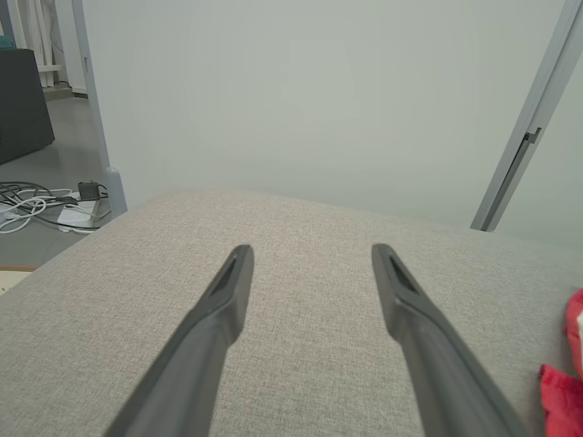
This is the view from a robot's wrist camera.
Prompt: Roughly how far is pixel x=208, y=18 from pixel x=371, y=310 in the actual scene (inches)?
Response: 26.3 inches

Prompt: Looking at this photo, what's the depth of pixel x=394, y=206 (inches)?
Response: 28.7 inches

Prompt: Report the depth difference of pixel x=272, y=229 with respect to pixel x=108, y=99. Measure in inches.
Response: -15.1 inches

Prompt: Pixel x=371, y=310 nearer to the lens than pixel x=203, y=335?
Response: no

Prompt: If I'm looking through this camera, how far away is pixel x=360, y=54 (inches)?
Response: 23.9 inches

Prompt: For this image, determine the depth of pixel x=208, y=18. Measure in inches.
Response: 25.0 inches

